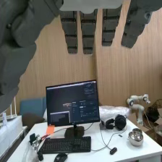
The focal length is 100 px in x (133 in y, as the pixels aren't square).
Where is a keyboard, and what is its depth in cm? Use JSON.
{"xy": [65, 144], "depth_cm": 85.6}
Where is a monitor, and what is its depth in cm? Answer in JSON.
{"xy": [72, 105], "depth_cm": 102.3}
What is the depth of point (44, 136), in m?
1.030
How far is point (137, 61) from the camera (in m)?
2.788
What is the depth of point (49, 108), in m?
1.031
